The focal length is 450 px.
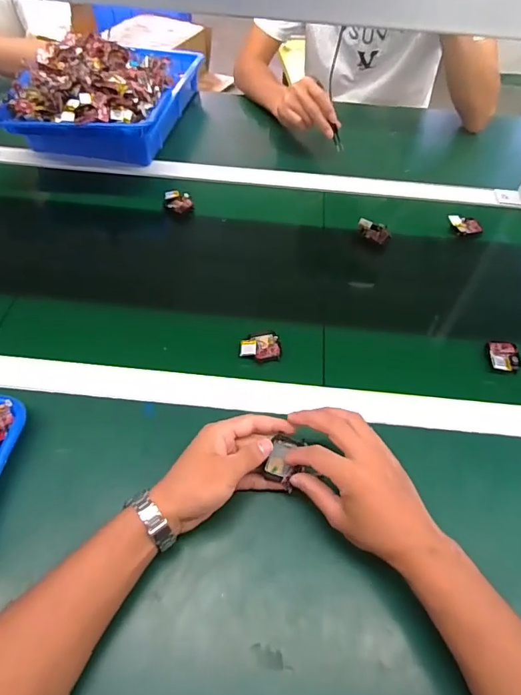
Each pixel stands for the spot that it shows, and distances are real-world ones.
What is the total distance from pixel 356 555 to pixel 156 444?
0.764 ft

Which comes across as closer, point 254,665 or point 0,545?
point 254,665

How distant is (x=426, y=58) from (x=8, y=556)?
1094 mm

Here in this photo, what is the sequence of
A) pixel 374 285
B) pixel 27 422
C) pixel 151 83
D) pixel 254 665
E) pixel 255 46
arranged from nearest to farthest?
pixel 254 665, pixel 27 422, pixel 151 83, pixel 255 46, pixel 374 285

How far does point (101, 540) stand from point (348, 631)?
0.729 feet

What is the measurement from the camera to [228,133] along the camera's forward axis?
0.876 m

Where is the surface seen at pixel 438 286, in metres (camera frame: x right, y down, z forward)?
(0.403, -0.138, 1.026)

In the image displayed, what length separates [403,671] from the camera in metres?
0.374

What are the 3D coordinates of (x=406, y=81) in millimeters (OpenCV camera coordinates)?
(312, -568, 968)

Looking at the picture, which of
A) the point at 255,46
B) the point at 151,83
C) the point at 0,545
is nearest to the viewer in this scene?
the point at 0,545

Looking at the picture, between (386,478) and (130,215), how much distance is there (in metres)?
0.608

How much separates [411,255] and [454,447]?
2.096 ft

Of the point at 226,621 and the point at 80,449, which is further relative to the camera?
the point at 80,449

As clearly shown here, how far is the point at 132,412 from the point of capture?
0.504m

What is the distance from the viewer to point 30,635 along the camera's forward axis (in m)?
0.319

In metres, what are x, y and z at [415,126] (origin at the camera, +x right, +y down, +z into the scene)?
(0.336, -0.479, 0.985)

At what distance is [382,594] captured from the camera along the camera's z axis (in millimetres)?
398

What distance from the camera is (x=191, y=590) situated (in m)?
0.402

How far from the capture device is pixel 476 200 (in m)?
0.762

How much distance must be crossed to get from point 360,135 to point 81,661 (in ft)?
3.240

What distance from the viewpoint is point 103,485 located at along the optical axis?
468 mm

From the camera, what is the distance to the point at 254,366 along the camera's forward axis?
0.547m

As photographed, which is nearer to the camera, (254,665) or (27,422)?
(254,665)
